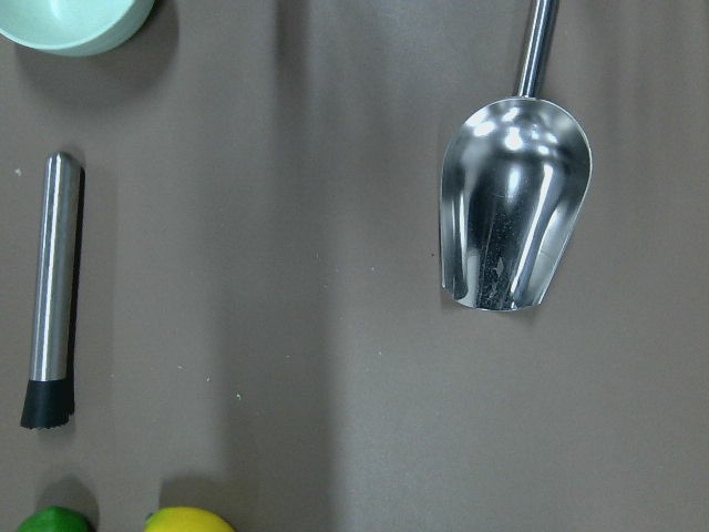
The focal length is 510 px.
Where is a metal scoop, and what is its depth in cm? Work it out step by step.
Location: (515, 177)
Opposite edges: (458, 134), (589, 179)
Span in the image = √((589 − 458)² + (179 − 134)²) = 139 px
Physical span ≈ 9.0 cm
Depth = focal length × physical span / span in the image = 510 × 9.0 / 139 = 33.0 cm
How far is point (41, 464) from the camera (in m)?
0.403
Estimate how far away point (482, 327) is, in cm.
37.7
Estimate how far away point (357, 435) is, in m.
0.383
